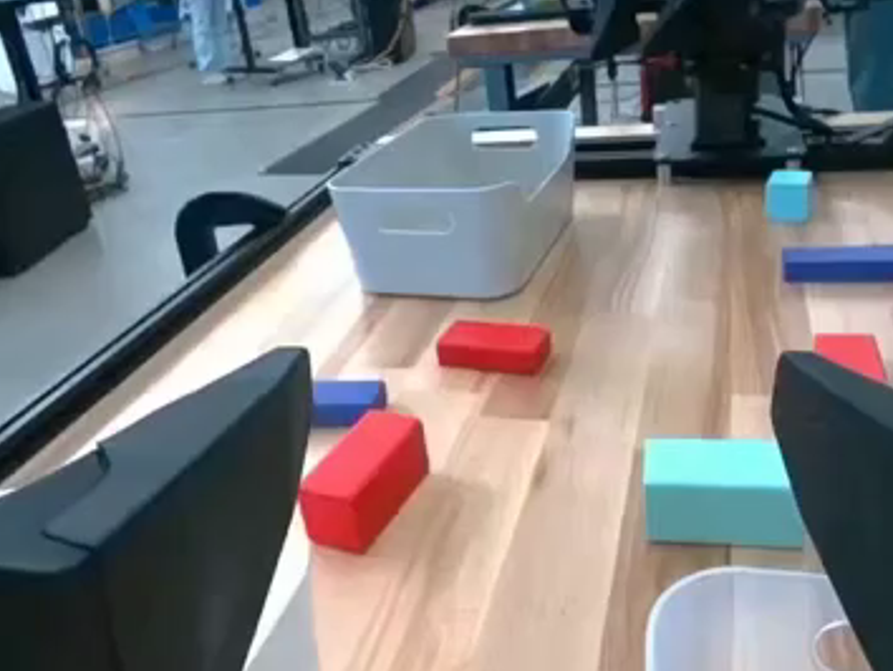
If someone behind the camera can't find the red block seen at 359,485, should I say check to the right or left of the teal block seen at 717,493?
left
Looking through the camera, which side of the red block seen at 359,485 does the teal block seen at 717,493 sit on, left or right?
right
